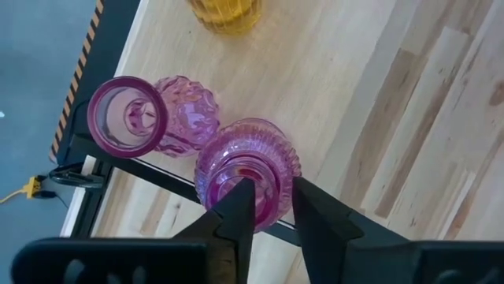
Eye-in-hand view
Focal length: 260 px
**Does nudging the yellow vase near (228, 16) toward the left edge of the picture mean closing in on the pink vase near (151, 126) sideways?**
yes

**To push the pink vase near (151, 126) off the farther of the photo's left and right edges, which side of it do I poke, right or left?**
left

**If the camera fired its flash, would the pink vase near (151, 126) catch more of that light than the yellow vase near (228, 16)?**
yes

**If a level laser beam moves downward across the image from its top, which of the yellow vase near (228, 16) or the pink vase near (151, 126) does it cross first?**
the yellow vase

